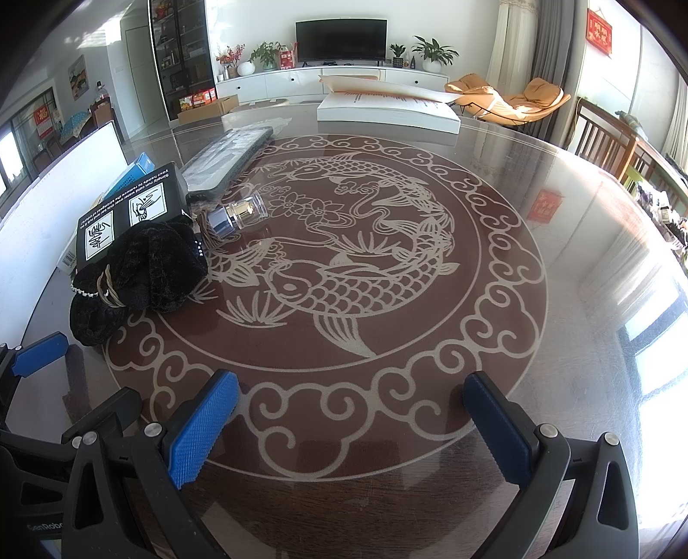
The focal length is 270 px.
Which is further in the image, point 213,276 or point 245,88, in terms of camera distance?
point 245,88

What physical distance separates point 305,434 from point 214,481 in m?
0.049

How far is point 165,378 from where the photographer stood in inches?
4.26

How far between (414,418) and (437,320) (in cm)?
5.2

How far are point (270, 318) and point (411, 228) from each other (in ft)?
0.355

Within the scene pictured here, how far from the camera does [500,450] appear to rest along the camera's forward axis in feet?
0.210

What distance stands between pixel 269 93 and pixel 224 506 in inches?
121.13

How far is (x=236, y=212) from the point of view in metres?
0.158

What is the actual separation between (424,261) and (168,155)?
0.393m

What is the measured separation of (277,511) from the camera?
7.3 centimetres

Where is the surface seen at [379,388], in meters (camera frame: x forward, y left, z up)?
(0.108, -0.015, -0.047)

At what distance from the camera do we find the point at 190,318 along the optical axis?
132 millimetres

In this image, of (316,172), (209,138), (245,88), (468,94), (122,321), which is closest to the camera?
(122,321)

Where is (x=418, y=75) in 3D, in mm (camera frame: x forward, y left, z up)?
(1914, -691, 1961)

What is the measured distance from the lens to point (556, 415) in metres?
0.090

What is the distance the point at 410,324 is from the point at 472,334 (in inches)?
1.33

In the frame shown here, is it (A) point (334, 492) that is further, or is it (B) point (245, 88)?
(B) point (245, 88)

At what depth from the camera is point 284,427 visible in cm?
9.7

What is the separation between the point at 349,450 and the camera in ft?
0.300

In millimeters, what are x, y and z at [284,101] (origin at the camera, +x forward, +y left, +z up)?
(2166, 594, 1774)

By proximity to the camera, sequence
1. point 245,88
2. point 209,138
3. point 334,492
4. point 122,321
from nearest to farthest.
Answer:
point 334,492, point 122,321, point 209,138, point 245,88

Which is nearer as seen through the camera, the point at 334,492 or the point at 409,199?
the point at 334,492

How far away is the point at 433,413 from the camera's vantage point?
100mm
